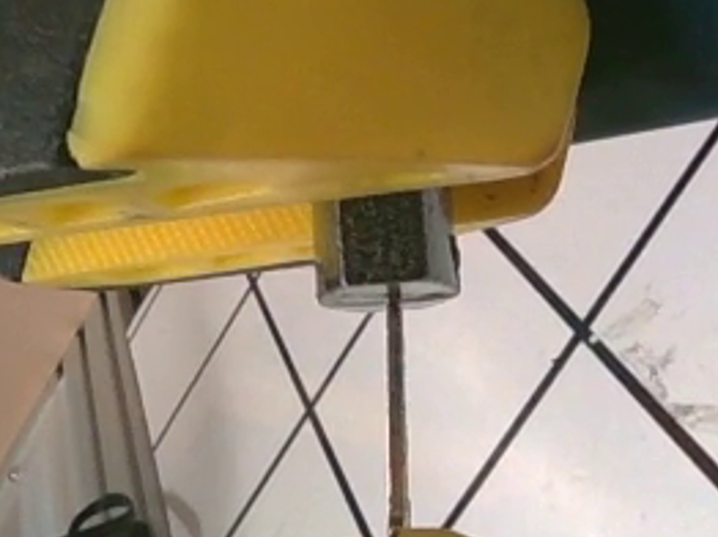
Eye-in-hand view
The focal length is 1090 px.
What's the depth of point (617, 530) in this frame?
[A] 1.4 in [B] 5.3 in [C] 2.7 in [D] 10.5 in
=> [D] 10.5 in
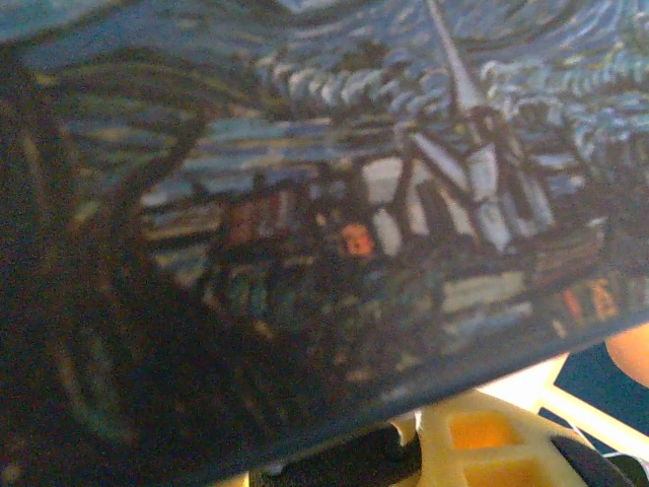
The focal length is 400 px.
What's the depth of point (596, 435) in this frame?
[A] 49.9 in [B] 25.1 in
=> [B] 25.1 in
